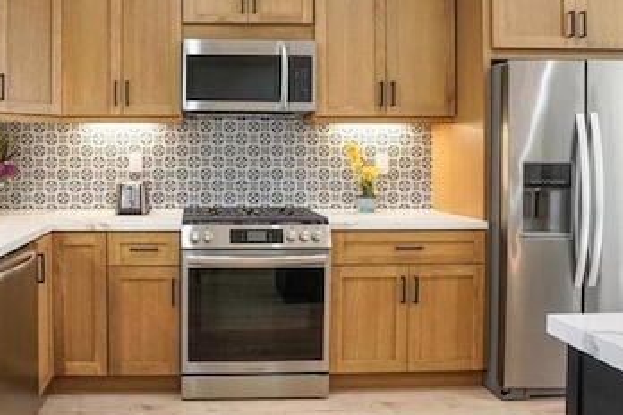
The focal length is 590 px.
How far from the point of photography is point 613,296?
327 centimetres

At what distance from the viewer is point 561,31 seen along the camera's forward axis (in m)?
3.32

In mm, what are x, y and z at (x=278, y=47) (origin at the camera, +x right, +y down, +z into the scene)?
(-189, -872, 3229)

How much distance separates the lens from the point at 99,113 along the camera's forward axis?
314 cm

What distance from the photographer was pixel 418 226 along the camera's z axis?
3232 mm

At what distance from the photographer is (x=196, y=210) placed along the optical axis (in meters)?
3.36

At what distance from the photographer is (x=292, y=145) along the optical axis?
365cm

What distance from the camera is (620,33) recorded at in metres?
3.39

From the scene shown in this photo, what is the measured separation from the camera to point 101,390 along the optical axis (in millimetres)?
3029

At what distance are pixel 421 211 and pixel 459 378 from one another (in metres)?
0.96

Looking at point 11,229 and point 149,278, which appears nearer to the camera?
point 11,229

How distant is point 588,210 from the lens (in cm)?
314

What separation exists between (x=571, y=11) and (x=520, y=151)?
83cm

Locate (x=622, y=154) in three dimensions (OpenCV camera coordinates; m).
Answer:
(1.50, -0.26, 3.21)

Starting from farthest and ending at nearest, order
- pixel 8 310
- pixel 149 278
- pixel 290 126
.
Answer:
pixel 290 126, pixel 149 278, pixel 8 310

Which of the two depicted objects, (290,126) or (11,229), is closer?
(11,229)

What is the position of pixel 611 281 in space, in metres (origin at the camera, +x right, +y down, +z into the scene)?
(1.46, 0.37, 3.25)

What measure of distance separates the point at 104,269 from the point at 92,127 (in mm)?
969

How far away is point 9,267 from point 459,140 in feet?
8.10

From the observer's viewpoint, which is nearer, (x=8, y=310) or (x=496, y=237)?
(x=8, y=310)

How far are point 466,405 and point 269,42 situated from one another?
2138 millimetres

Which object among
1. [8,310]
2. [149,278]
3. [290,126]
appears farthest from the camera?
[290,126]

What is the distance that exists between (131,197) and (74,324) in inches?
30.4
